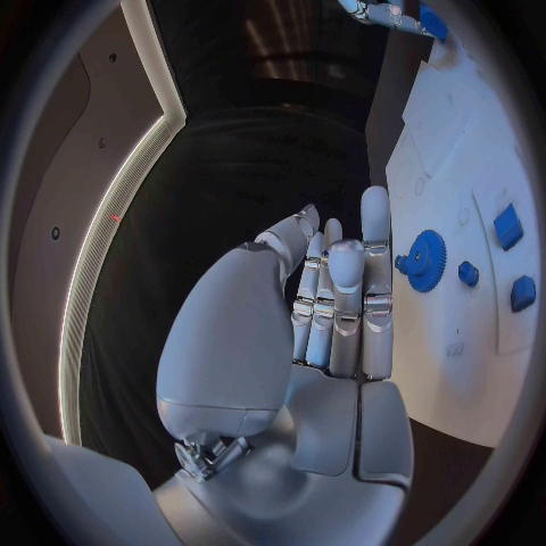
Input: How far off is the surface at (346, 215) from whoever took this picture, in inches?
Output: The photo places the surface at (346, 215) at a depth of 25.2 in.
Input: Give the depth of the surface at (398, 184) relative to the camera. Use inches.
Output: The z-distance from the camera to the surface at (398, 184) is 8.7 in.
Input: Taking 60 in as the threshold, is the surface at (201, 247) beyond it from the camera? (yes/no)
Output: no
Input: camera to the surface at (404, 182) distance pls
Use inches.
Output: Seen from the camera, the surface at (404, 182) lies at a depth of 7.8 in.
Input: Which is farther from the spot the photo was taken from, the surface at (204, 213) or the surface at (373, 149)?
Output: Ranking the surface at (204, 213) and the surface at (373, 149) by depth, the farther comes out as the surface at (204, 213).
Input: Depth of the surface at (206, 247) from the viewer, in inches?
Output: The photo places the surface at (206, 247) at a depth of 26.4 in.
